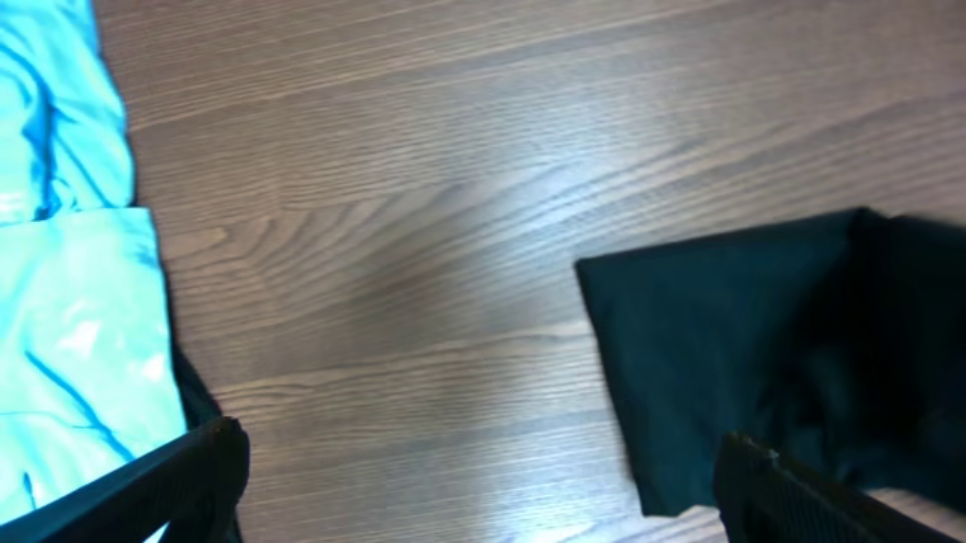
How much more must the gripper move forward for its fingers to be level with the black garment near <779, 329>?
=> 251 millimeters
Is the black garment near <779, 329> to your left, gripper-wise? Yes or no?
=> no
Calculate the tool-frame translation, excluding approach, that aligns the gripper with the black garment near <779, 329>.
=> right by 230 millimeters, down by 135 millimeters
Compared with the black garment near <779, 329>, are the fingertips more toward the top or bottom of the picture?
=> bottom
